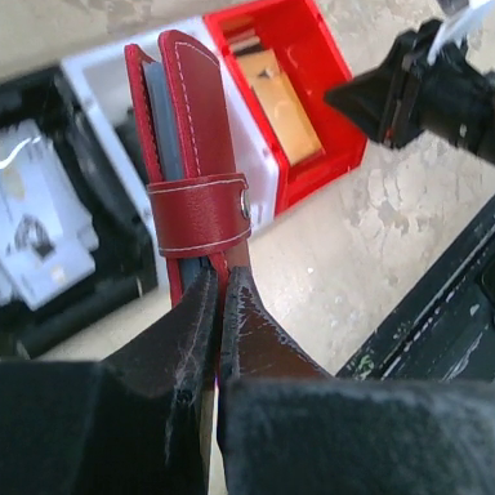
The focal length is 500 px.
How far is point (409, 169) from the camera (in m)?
0.59
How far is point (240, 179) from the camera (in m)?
0.15
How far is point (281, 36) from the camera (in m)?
0.51
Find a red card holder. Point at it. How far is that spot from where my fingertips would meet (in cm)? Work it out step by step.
Where the fingertips would meet: pixel (227, 278), depth ~ 14.8 cm
Red card holder: pixel (199, 209), depth ~ 13.6 cm
Forward = object depth - fingertip depth = 13.6 - 14.8 = -1.2 cm
Right of the fingertips ~ -0.7 cm
Down from the fingertips ~ -2.1 cm
Total distance = sqrt(forward**2 + right**2 + down**2) = sqrt((-1.2)**2 + (-0.7)**2 + (-2.1)**2) = 2.5 cm
